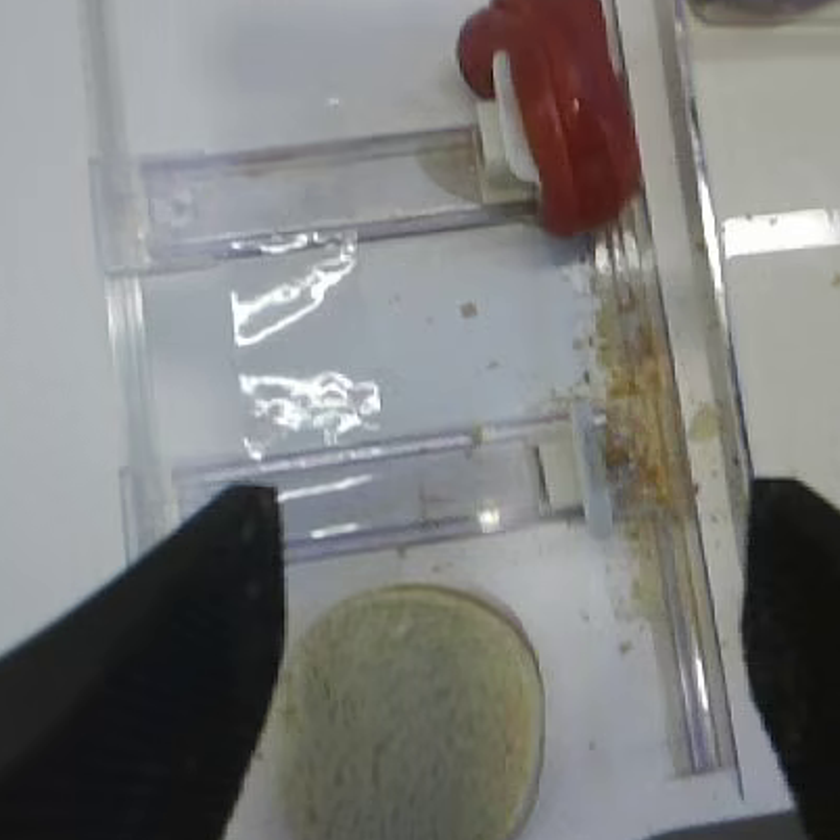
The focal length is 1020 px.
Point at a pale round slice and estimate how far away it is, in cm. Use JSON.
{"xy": [406, 724], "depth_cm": 31.9}
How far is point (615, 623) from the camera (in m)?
0.340
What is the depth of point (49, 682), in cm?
7.5
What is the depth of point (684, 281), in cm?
35.4
